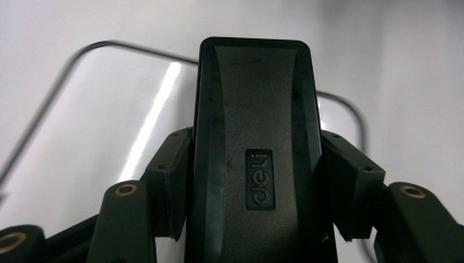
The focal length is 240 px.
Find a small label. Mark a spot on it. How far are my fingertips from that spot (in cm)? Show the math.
Where the fingertips would meet: pixel (252, 147), depth ~ 11.4 cm
Small label: pixel (258, 157), depth ~ 8.0 cm
Forward = object depth - fingertip depth = 8.0 - 11.4 = -3.4 cm
Right of the fingertips ~ -0.1 cm
Down from the fingertips ~ 0.1 cm
Total distance = sqrt(forward**2 + right**2 + down**2) = sqrt((-3.4)**2 + (-0.1)**2 + 0.1**2) = 3.4 cm
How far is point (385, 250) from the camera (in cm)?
5.9
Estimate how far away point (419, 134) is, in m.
0.13
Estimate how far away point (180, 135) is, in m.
0.09
